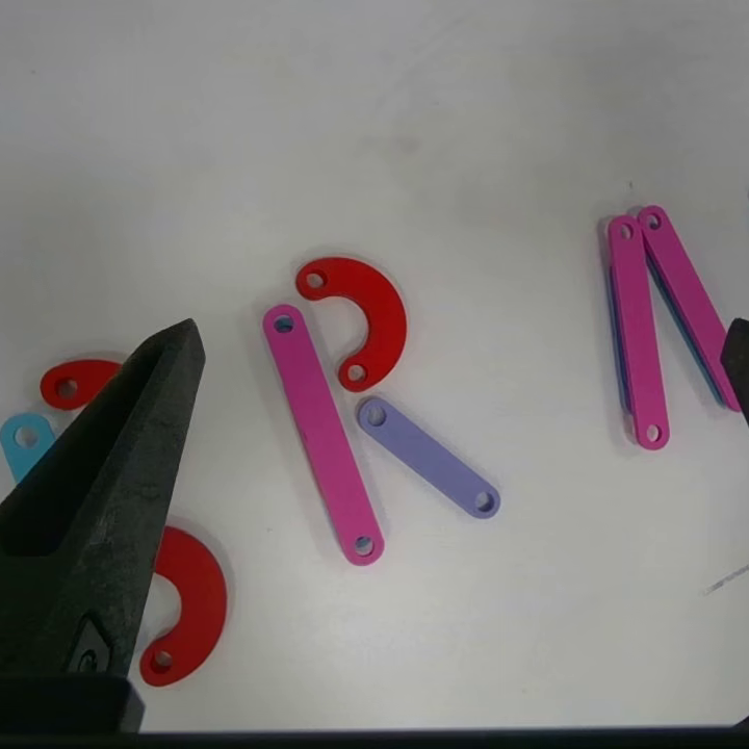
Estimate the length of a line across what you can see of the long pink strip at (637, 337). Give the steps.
Physical size: about 13.0 cm
Opposite edges: (621, 217), (652, 450)
Apparent size = sqrt((652 - 621)^2 + (450 - 217)^2) = 235 px
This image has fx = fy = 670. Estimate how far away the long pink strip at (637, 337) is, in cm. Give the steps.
Depth = focal length * physical size / apparent size = 670 * 13.0 / 235 = 37.1 cm
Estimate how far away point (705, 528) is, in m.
0.38
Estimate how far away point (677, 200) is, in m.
0.40
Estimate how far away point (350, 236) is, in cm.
34.4
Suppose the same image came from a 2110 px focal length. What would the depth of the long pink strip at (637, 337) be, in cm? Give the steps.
Depth = focal length * physical size / apparent size = 2110 * 13.0 / 235 = 116.7 cm
